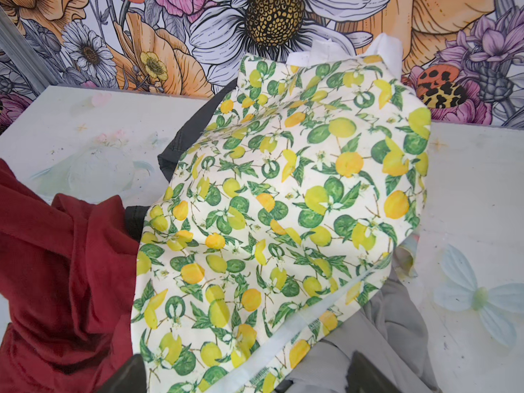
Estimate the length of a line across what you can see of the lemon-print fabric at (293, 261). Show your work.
Actual size ~ 25.6 cm
Edge pixels: (170, 184), (362, 305)
Size in pixels = sqrt((362 - 170)**2 + (305 - 184)**2) = 227 px
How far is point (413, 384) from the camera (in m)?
0.223
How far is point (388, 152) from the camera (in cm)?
21.3
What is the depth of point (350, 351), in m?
0.212
